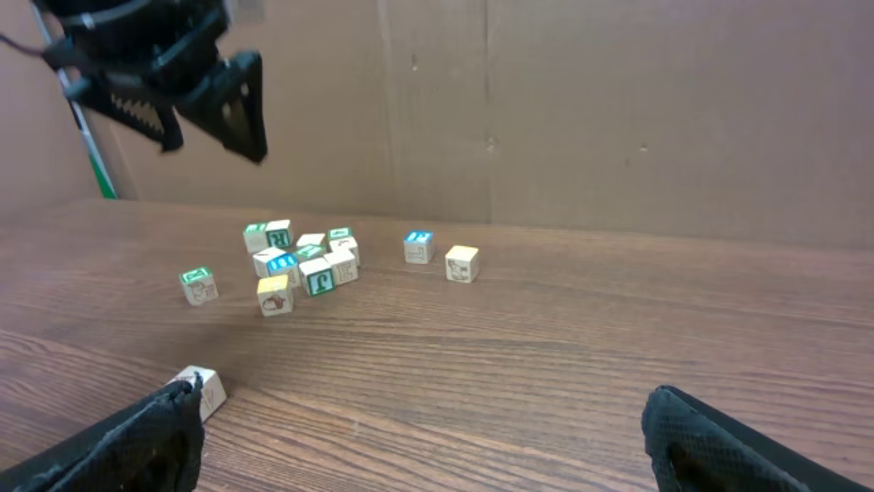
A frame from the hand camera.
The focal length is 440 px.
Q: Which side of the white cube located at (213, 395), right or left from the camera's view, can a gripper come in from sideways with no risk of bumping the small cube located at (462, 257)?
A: left
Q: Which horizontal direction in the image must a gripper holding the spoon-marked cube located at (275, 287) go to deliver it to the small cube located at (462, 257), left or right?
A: right
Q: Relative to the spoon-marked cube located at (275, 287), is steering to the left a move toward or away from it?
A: toward
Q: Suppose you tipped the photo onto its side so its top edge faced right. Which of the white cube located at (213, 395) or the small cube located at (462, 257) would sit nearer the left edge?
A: the white cube
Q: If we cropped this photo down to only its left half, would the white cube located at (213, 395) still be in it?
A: yes
